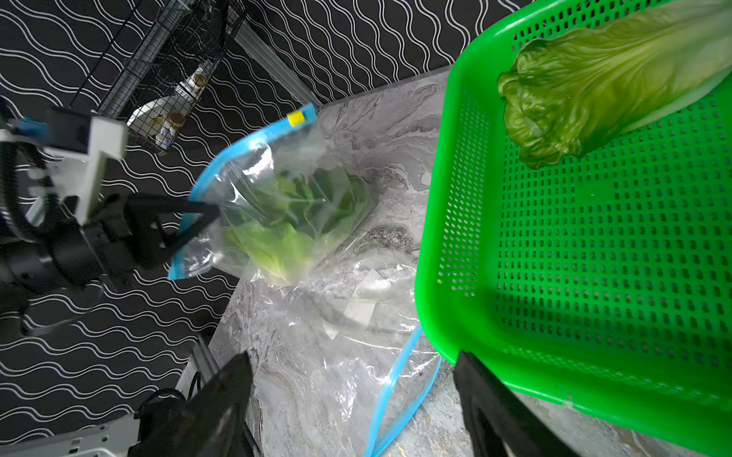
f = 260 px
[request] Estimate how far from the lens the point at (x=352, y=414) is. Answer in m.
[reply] 0.344 m
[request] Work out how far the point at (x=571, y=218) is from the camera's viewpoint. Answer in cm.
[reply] 26.5 cm
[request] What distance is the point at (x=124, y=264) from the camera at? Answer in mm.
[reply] 250 mm
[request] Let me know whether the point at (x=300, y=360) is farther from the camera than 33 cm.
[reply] yep
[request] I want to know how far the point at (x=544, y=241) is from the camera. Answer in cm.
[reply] 27.1 cm
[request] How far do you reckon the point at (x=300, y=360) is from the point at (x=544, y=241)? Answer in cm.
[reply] 39.4 cm
